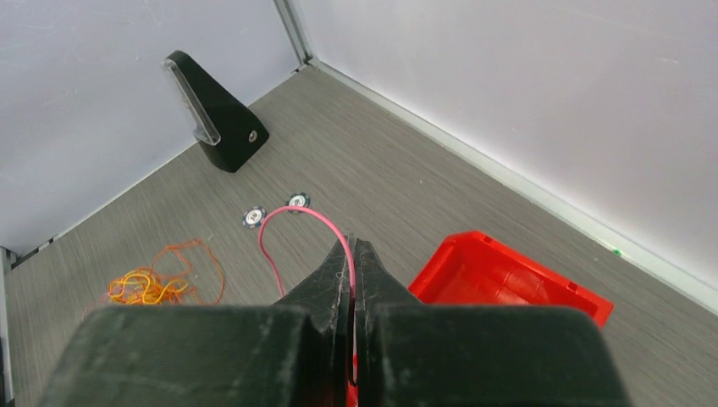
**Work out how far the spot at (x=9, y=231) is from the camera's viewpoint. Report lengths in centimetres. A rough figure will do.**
69 cm.

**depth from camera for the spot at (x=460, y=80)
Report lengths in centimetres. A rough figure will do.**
50 cm.

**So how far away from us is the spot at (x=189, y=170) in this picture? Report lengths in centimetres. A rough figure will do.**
70 cm.

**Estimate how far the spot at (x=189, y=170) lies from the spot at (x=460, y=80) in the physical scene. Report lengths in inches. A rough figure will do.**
20 in.

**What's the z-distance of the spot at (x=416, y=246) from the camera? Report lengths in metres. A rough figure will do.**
0.49 m.

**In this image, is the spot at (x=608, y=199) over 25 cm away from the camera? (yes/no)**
Yes.

